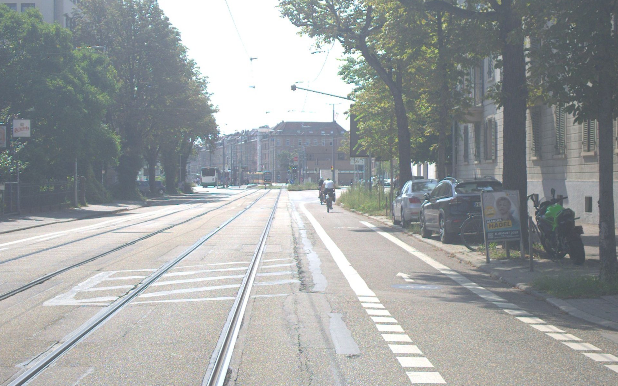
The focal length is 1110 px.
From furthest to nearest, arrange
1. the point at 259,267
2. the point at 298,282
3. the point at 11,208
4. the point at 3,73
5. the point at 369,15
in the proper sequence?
the point at 3,73 > the point at 11,208 > the point at 369,15 > the point at 259,267 > the point at 298,282

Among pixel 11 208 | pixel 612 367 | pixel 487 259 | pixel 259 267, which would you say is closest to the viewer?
pixel 612 367

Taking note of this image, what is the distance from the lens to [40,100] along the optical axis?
54301mm

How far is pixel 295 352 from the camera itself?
990 cm

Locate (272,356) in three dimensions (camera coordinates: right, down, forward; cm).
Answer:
(-32, 142, 965)

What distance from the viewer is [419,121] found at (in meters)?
46.3

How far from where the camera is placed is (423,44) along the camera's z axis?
3019cm

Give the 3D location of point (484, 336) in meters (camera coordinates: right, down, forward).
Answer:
(1.77, 1.44, 11.16)

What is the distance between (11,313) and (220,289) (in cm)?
340

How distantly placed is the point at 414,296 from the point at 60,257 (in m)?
8.52

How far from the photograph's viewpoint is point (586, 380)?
344 inches

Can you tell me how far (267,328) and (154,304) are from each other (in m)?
2.61

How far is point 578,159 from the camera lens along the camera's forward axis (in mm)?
33855

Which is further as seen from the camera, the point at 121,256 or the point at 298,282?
the point at 121,256

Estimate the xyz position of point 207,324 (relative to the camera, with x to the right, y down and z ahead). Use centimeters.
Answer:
(-107, 137, 1169)

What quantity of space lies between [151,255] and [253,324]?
9781 millimetres

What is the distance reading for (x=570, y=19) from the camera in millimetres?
15358

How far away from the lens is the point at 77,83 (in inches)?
2100

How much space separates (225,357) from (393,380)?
1785mm

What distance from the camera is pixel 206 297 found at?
1424 cm

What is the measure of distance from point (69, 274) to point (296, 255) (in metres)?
5.58

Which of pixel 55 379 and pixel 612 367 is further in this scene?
pixel 612 367

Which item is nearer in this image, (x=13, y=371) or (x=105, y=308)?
(x=13, y=371)
